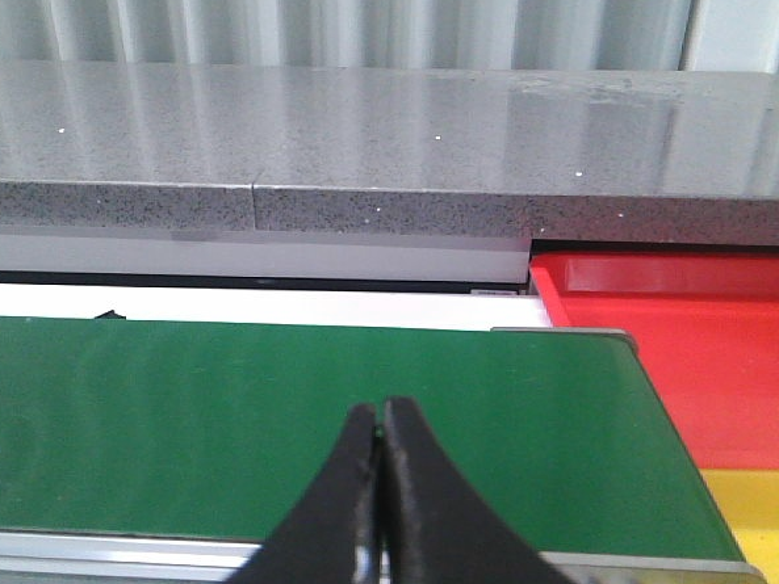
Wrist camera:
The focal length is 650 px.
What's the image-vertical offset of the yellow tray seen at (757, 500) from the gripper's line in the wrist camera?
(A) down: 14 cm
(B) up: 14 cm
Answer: A
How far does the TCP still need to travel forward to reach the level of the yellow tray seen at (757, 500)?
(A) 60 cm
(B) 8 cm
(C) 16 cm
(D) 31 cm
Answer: C
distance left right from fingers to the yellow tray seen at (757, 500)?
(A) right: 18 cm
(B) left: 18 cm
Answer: A
